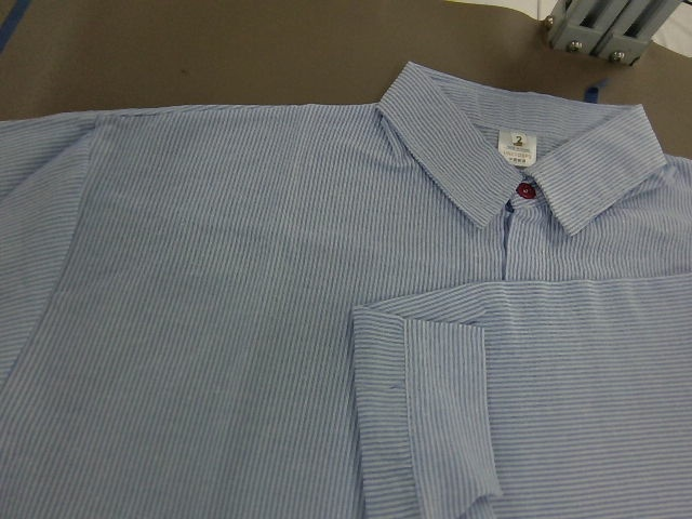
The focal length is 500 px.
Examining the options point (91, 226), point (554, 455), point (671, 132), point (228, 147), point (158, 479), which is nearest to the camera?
point (158, 479)

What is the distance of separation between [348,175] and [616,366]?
190 mm

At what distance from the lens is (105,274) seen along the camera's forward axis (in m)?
0.27

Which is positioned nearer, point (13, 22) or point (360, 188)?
point (360, 188)

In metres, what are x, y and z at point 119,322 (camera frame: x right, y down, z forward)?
(-0.119, 0.034, 0.261)

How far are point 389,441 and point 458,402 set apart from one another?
42mm

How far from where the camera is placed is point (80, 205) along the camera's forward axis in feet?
0.93

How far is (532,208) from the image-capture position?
0.31m

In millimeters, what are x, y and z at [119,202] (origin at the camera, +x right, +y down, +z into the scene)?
(-131, -32, 288)

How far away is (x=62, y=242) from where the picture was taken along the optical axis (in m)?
0.28

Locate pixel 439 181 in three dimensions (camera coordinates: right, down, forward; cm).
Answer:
(5.7, -4.8, 30.9)

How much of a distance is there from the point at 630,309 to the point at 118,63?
0.36m

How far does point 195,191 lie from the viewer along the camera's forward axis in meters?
0.30

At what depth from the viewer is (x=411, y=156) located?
32.0 cm

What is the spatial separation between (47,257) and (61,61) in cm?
13.9

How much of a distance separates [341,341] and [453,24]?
0.834 feet

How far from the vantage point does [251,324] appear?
0.874 feet

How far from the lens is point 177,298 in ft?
0.89

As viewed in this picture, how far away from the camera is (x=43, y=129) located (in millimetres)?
300

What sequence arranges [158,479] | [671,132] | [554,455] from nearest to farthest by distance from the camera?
[158,479], [554,455], [671,132]

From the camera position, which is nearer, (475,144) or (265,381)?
(265,381)

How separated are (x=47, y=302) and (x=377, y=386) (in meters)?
0.18
